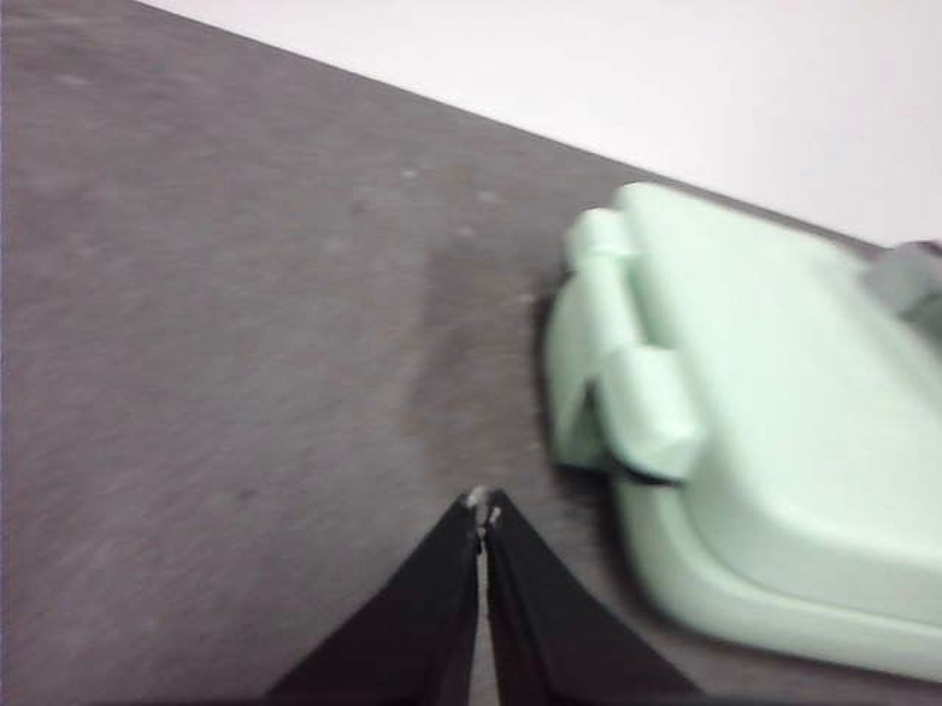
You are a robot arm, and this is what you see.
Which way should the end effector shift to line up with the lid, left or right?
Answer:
That's right.
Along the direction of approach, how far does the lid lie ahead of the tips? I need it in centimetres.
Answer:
Approx. 8.1cm.
